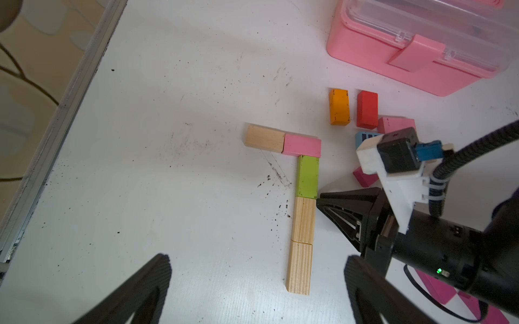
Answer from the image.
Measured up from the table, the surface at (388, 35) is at 7.1 centimetres.
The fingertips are 17.3 centimetres off the table.
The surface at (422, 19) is 9.7 centimetres above the table.
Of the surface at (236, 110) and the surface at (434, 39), the surface at (434, 39) is higher.
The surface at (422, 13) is 10.2 centimetres above the table.
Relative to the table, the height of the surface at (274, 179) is 0.0 centimetres.
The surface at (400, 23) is 8.6 centimetres above the table.
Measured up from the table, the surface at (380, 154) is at 12.8 centimetres.
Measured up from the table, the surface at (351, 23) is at 6.7 centimetres.
